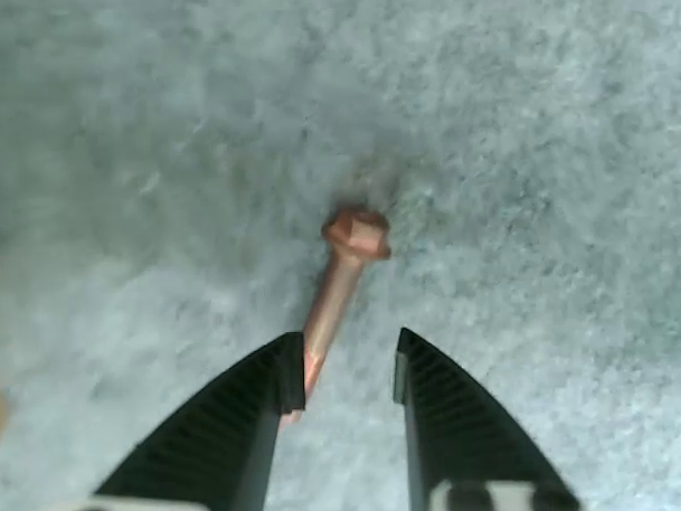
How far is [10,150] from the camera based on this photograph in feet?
0.432

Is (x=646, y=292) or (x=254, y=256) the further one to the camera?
(x=646, y=292)

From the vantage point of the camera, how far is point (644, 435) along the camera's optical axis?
0.205 meters

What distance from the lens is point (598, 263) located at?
0.169 metres

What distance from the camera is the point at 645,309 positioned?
0.590 feet

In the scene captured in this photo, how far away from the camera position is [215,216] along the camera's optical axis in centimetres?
14.5

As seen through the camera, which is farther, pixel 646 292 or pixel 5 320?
pixel 646 292

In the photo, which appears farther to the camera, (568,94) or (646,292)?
(646,292)

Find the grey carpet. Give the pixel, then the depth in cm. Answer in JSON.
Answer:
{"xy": [538, 160], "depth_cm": 15.2}

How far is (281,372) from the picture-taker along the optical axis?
0.385 feet

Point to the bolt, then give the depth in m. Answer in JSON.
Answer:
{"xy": [339, 285], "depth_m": 0.153}

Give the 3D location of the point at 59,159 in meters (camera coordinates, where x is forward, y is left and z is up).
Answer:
(0.134, 0.074, 0.025)

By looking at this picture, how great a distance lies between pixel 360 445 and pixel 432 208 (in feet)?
0.307

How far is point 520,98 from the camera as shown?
144mm

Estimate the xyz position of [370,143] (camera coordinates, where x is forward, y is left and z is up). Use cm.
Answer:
(14.3, -0.9, 3.2)

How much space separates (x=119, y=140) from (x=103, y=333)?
6.0cm

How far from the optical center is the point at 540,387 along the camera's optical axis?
7.38 inches

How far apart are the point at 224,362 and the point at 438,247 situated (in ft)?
0.259

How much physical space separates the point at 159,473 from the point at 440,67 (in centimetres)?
11.7
